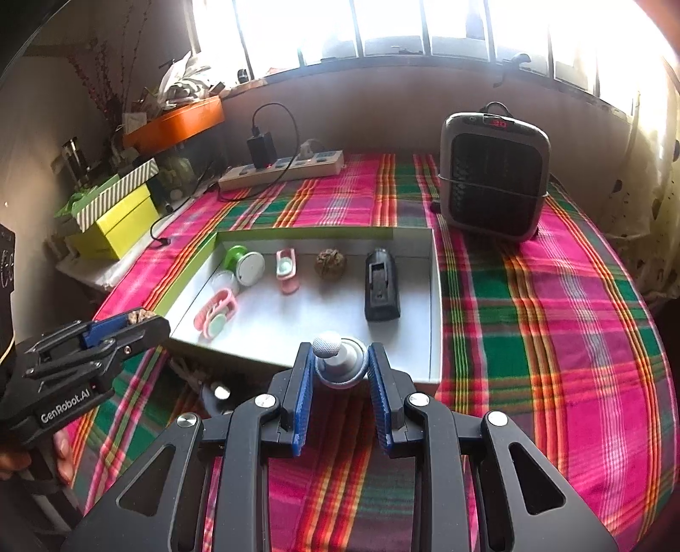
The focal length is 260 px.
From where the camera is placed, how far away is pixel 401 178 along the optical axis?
39.1cm

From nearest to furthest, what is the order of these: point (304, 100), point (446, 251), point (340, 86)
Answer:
1. point (446, 251)
2. point (340, 86)
3. point (304, 100)

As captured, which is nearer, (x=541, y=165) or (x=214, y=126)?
(x=541, y=165)

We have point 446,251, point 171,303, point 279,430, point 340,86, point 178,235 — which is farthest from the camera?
point 340,86

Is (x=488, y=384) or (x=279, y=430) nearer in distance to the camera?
(x=279, y=430)

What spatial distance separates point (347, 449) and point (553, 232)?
1.120 feet

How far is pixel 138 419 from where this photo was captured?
16.1 centimetres

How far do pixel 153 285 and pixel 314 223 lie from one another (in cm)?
23.8

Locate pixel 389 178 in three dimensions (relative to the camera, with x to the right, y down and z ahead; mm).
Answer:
(84, -174, 398)

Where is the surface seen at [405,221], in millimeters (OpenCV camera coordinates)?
(80, -76, 299)

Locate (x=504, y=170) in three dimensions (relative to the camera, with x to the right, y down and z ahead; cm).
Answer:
(15.7, -10.7, 19.3)

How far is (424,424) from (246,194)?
479mm

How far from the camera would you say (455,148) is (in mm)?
209

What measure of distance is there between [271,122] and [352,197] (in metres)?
0.361

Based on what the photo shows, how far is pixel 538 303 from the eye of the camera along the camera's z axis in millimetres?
184

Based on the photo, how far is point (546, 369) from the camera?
5.66 inches

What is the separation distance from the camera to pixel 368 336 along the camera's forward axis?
0.639ft

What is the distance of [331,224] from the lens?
1.015ft

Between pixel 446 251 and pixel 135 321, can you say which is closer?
pixel 135 321

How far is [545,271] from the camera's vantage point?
0.679 ft

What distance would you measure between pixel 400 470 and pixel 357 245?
0.650 feet

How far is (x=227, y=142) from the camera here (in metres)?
0.584

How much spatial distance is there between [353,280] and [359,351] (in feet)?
0.423
